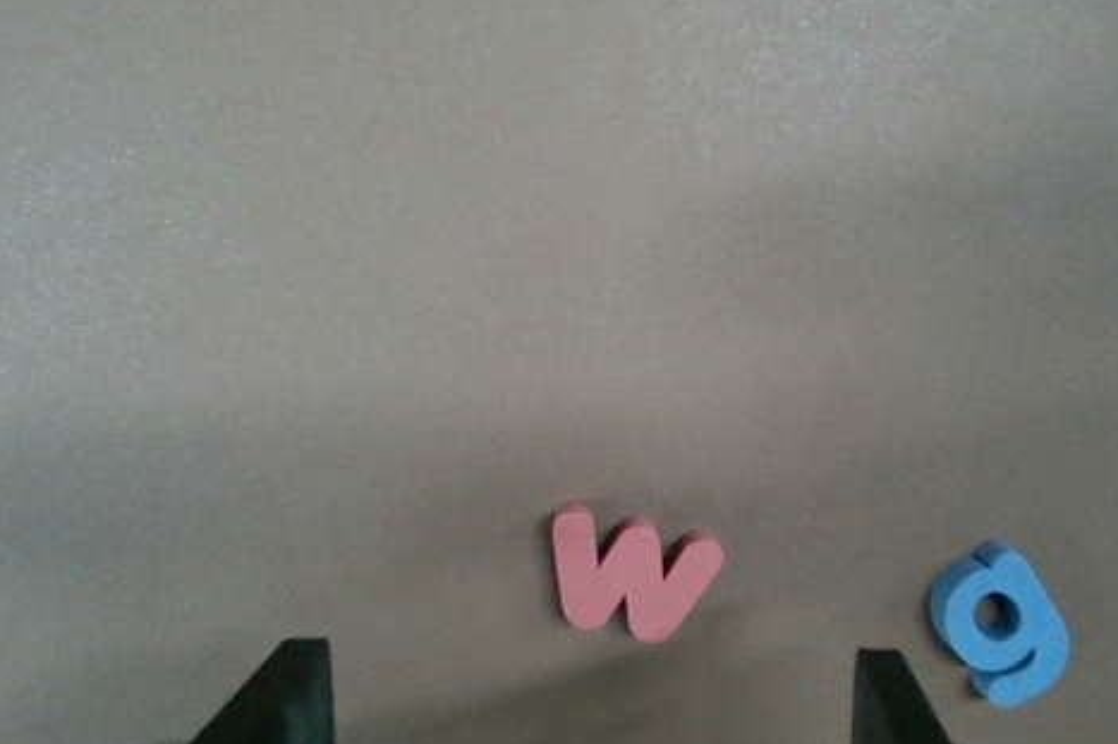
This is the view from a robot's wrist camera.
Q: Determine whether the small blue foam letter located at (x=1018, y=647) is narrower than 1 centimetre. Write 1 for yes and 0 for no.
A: 0
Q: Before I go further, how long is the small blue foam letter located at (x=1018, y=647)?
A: Approximately 3.5 centimetres.
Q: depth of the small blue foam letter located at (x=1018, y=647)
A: The small blue foam letter located at (x=1018, y=647) sits about 20.3 centimetres away.
